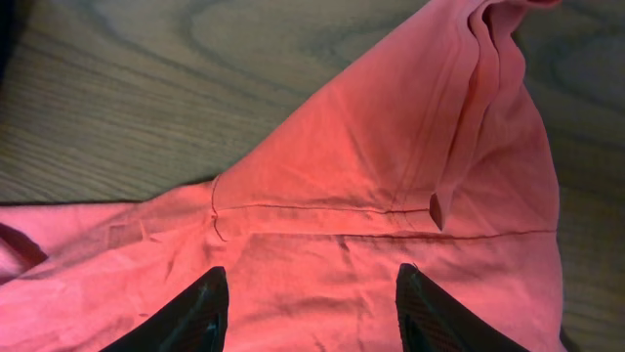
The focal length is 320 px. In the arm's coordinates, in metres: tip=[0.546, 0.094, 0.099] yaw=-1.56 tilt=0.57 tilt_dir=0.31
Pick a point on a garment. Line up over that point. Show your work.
Garment: pixel (400, 175)
Going straight down, the gripper lands at: (340, 251)
Gap right in the picture ≈ 0.035 m
Gap up in the picture ≈ 0.044 m
Picture right, in the arm's axes = (cos(yaw), sin(yaw)) = (cos(-1.56), sin(-1.56)) = (0.011, -1.000)
Picture up, in the arm's axes = (-sin(yaw), cos(yaw)) = (1.000, 0.011)
Move = gap right × picture right + gap up × picture up = 0.035 × (0.011, -1.000) + 0.044 × (1.000, 0.011) = (0.044, -0.035) m
Target = tip + move = (0.546, 0.094) + (0.044, -0.035) = (0.590, 0.059) m
Length of the move = √(0.044² + (-0.035)²) = 0.056 m
Lined up to begin with (within 0.02 m)? 0.056 ≥ 0.02, so no
